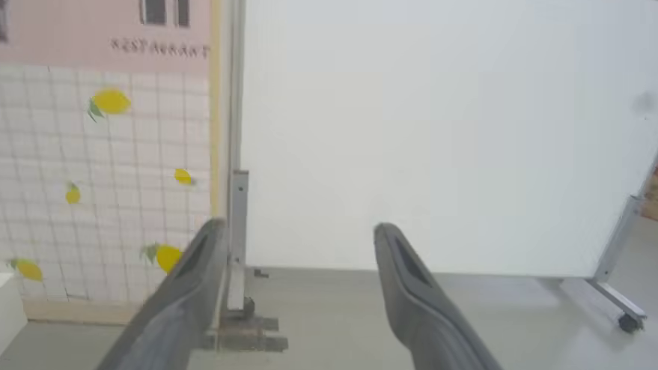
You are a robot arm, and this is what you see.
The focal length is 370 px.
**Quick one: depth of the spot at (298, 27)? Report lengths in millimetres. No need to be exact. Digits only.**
845

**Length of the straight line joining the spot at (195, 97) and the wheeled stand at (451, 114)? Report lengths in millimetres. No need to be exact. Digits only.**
631

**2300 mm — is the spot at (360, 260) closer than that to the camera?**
yes

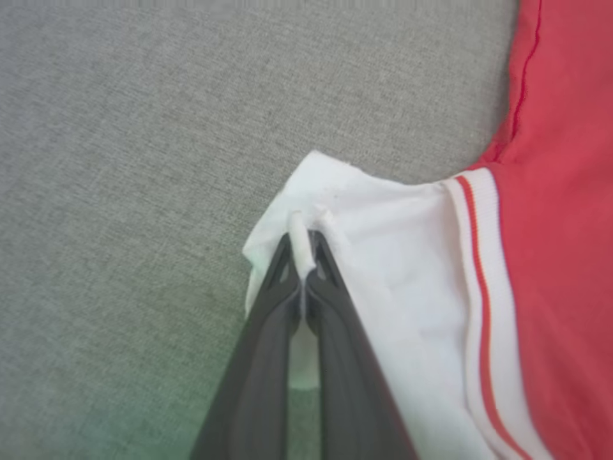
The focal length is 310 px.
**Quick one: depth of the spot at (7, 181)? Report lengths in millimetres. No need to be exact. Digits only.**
106

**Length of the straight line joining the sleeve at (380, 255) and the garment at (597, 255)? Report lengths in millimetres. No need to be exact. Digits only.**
87

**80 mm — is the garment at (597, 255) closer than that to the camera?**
no

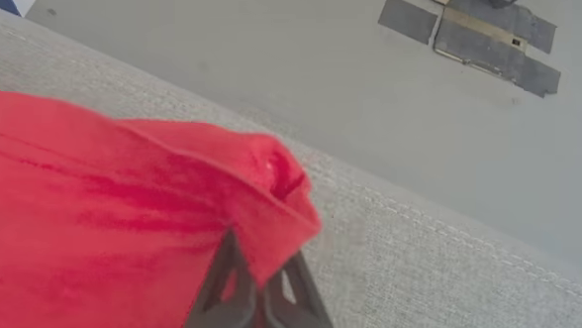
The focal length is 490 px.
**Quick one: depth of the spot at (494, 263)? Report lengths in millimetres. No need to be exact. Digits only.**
222

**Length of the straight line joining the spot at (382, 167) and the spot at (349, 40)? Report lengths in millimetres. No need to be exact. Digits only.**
180

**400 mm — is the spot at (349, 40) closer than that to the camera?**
no

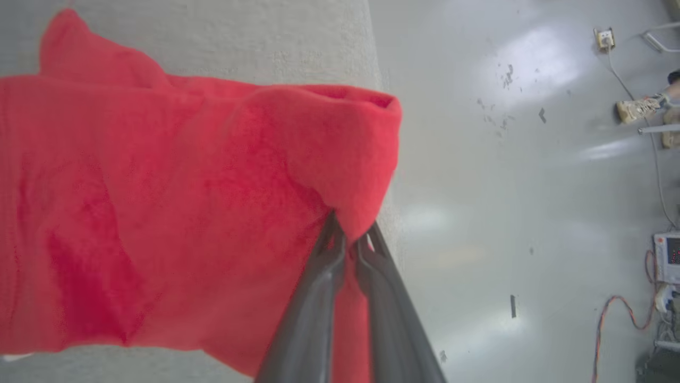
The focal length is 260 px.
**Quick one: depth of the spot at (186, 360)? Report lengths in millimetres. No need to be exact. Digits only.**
168

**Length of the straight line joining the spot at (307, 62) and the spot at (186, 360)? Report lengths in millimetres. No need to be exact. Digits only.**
240

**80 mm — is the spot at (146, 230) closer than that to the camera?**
no

